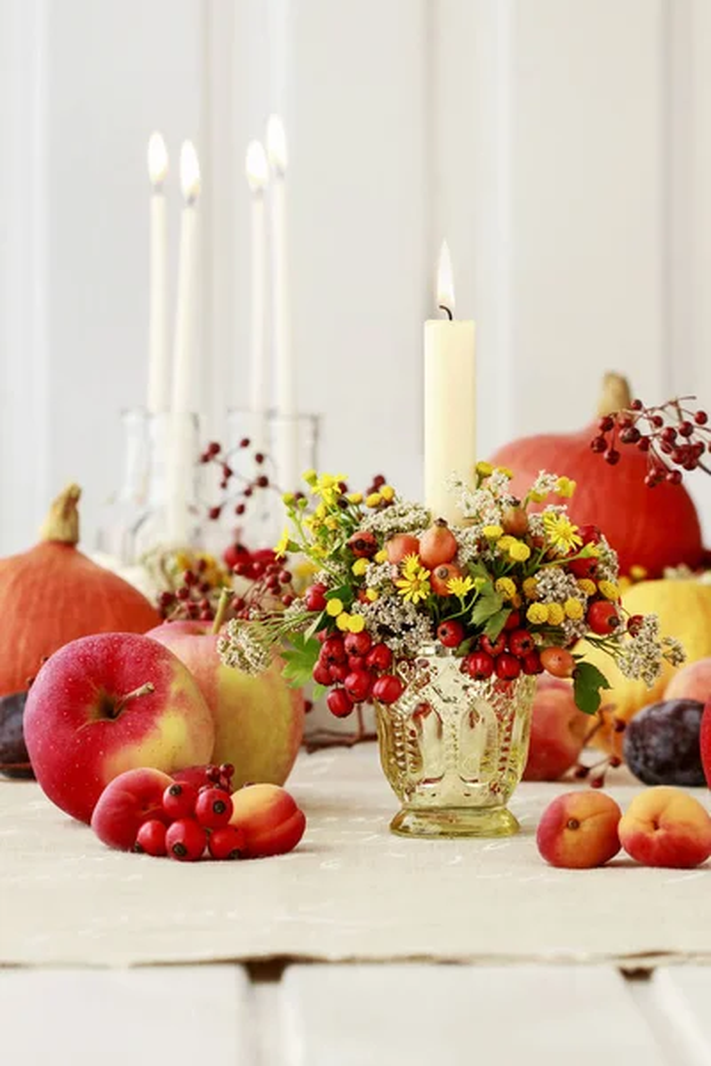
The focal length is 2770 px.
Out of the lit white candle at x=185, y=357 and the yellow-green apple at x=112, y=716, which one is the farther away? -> the lit white candle
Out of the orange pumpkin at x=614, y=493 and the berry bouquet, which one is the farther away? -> the orange pumpkin
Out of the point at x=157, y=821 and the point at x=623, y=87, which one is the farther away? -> the point at x=623, y=87
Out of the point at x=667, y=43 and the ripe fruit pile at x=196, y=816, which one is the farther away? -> the point at x=667, y=43
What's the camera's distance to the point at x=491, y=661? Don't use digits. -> one hundred seven centimetres
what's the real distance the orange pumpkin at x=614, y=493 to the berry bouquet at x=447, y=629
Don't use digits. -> forty-seven centimetres
